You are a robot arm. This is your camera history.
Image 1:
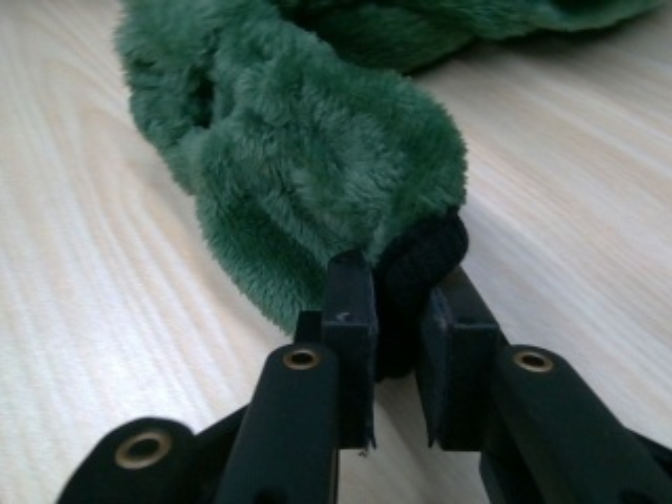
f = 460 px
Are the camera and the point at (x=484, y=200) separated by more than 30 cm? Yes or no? No.
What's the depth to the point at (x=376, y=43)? Estimated at 15.6 cm.
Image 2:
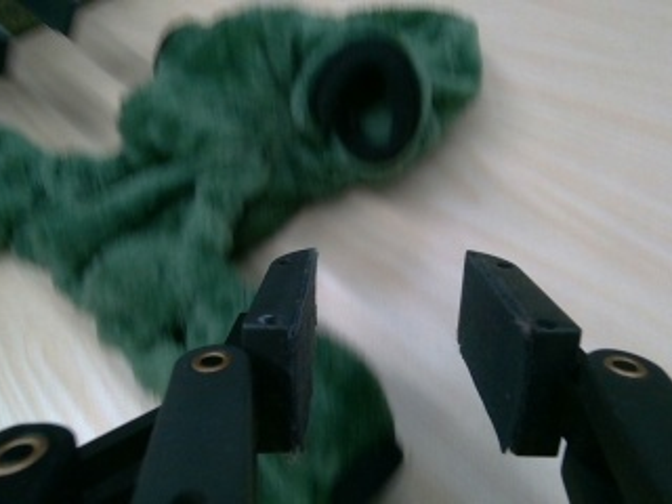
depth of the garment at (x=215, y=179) Roughly 18.3 cm.
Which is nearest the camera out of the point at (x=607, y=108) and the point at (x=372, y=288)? The closer one is the point at (x=372, y=288).
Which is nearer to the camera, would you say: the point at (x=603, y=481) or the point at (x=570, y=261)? Going with the point at (x=603, y=481).
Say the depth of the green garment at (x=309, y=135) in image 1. Depth: 8.5 cm.
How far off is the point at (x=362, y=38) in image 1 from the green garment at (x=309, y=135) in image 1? roughly 8.9 cm
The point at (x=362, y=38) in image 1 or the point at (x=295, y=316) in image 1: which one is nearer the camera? I'd say the point at (x=295, y=316) in image 1.
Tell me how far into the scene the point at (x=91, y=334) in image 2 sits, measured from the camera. About 18.7 cm.
